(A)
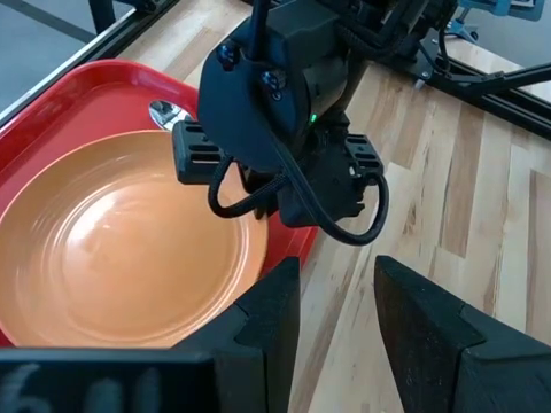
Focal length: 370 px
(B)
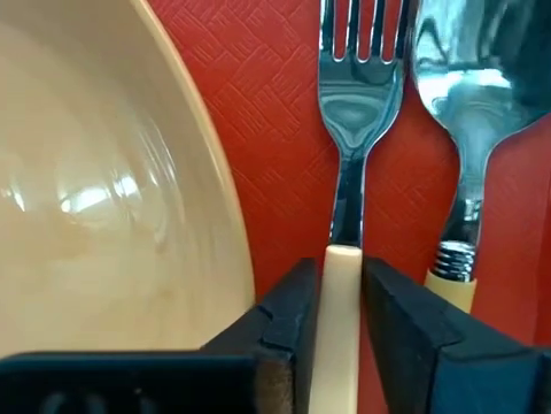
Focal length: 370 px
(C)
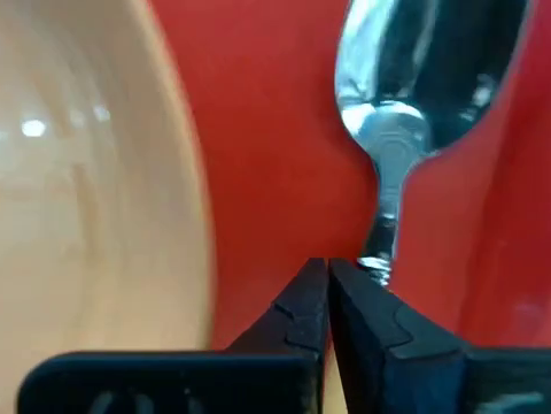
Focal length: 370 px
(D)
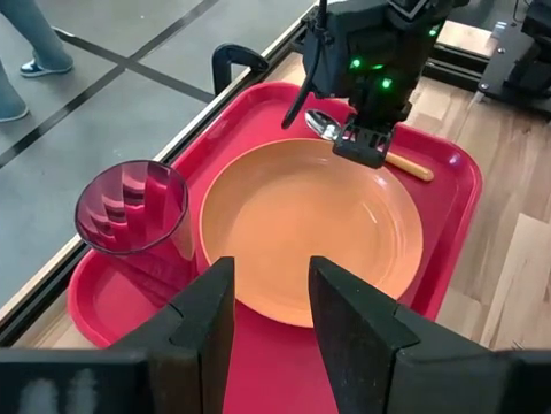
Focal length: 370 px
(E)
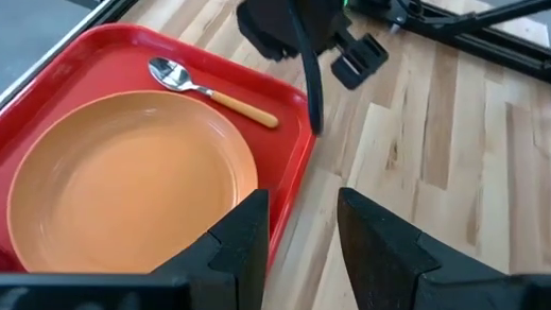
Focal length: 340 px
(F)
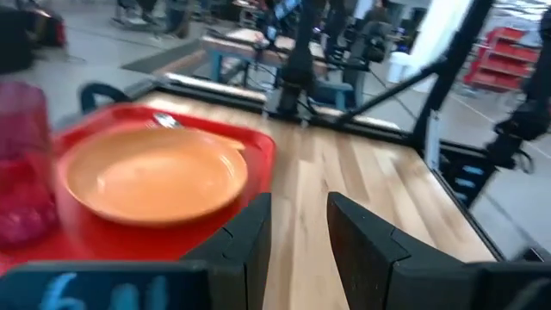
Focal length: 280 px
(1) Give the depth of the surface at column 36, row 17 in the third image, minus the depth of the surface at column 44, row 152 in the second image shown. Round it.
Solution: -0.03 metres
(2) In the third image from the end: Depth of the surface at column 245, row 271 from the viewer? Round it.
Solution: 0.42 metres
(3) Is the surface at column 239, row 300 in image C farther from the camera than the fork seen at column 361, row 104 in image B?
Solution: yes
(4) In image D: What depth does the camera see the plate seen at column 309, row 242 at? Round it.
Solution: 0.45 metres
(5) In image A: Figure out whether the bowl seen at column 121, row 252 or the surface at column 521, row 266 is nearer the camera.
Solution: the bowl seen at column 121, row 252
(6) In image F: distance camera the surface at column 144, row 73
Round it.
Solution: 3.21 metres
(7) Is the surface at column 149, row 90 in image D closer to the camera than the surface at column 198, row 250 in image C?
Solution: no
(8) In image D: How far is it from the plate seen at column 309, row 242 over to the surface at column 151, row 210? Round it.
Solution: 0.19 metres
